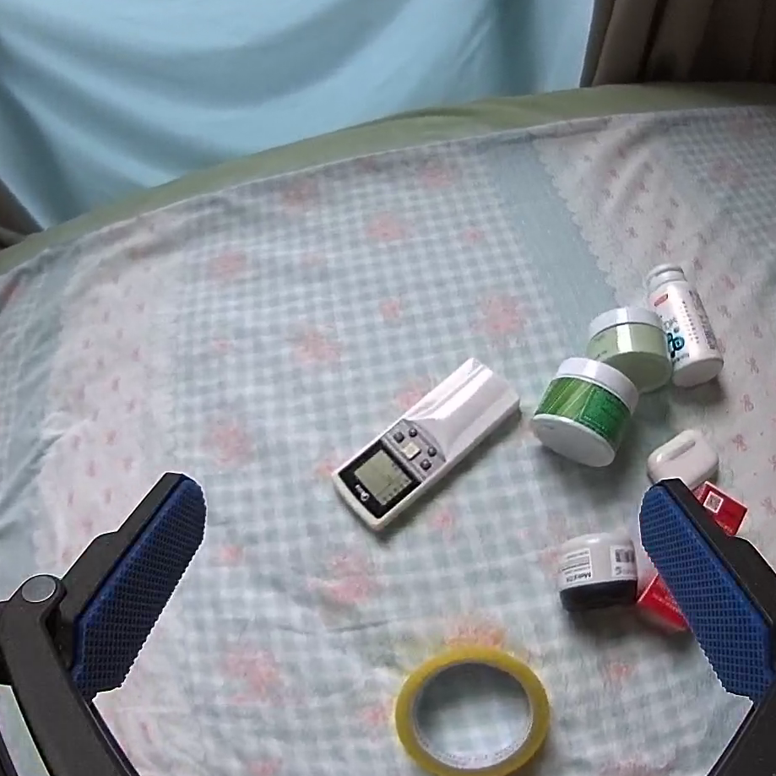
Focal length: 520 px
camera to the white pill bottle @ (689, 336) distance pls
39.0 centimeters
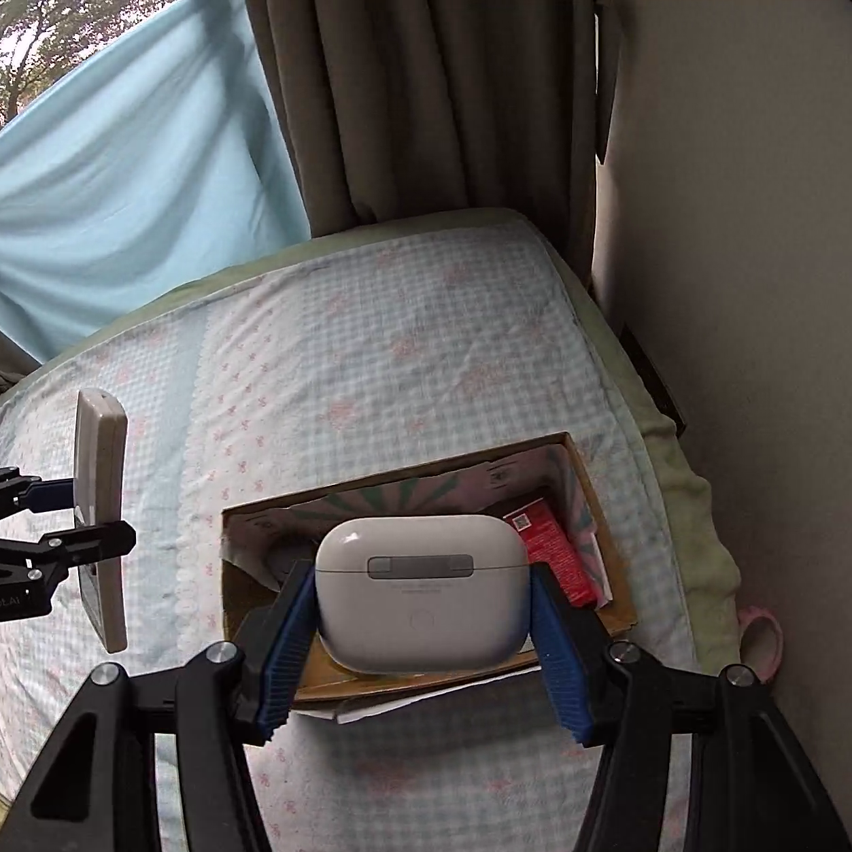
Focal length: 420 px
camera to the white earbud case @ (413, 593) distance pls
10.1 centimeters
